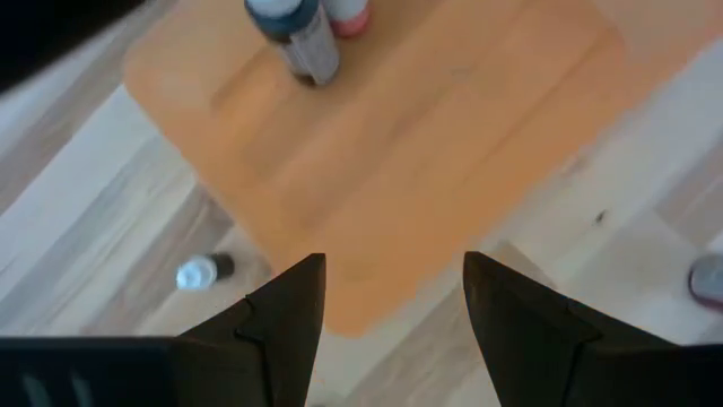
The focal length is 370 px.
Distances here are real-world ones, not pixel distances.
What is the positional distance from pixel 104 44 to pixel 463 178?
0.27m

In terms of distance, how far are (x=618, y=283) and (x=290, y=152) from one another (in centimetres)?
22.3

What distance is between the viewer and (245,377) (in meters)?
0.05

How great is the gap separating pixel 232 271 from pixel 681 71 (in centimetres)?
31.2

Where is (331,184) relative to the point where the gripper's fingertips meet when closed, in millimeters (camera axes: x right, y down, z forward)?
(-32, -34, 132)

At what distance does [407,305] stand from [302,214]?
90mm

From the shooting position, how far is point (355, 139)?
0.24 m

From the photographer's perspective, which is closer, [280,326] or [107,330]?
[280,326]

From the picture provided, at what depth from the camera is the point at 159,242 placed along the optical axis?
0.25m

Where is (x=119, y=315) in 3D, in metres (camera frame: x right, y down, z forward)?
(-0.170, 0.076, 0.252)

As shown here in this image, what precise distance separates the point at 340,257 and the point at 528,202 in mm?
124

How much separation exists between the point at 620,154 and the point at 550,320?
212 millimetres

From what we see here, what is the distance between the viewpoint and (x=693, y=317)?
219 mm

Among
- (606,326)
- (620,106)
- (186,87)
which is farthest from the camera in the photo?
(186,87)

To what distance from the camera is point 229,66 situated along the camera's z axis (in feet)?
0.82

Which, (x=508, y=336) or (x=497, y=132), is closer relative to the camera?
(x=508, y=336)

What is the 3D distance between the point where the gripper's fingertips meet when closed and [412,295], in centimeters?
13.2

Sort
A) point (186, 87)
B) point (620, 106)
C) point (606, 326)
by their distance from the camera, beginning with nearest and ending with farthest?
point (606, 326), point (620, 106), point (186, 87)

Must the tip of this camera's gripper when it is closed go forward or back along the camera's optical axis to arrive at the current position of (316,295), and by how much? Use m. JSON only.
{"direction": "back", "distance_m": 0.018}

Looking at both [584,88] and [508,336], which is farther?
[584,88]

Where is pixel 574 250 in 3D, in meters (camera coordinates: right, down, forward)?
(0.131, 0.027, 0.226)

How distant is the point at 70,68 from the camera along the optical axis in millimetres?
260

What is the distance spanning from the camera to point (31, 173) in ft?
0.85

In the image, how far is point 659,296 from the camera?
221 mm

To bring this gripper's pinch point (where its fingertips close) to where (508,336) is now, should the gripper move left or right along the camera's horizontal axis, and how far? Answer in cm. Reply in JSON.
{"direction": "right", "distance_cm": 2.1}

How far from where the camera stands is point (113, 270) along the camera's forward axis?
0.25 metres

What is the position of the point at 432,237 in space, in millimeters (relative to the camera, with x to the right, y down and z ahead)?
(43, 20, 234)
